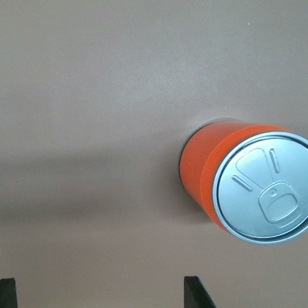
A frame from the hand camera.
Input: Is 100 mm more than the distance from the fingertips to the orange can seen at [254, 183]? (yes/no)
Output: no
